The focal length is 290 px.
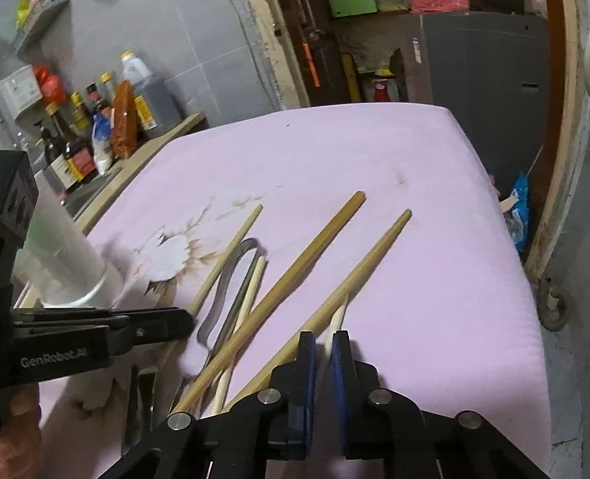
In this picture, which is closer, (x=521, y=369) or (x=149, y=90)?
(x=521, y=369)

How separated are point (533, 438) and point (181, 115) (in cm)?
85.6

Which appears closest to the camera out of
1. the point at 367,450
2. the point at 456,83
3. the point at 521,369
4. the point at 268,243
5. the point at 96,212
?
the point at 367,450

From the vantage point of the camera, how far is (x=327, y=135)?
30.0cm

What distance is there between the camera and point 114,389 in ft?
0.483

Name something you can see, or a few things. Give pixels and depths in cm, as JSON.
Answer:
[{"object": "dark cabinet", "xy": [478, 60], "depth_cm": 66.0}, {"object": "thin pale chopstick", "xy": [338, 314], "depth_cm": 13.9}]

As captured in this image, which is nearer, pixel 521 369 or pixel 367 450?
pixel 367 450

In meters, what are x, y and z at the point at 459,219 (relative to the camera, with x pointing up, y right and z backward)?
(0.014, 0.102, -0.160)

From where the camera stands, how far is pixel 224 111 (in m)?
0.669

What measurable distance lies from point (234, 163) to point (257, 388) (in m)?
0.254

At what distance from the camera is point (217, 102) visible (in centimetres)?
65.2

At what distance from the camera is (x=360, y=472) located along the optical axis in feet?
0.272

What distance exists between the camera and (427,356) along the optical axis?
0.109 m

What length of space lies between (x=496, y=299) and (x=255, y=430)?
0.123 metres

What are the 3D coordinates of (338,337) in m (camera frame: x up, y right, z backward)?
(-0.039, 0.017, -0.111)

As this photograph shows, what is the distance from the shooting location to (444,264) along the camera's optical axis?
14.1 cm

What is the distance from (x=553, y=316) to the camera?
64.9 centimetres
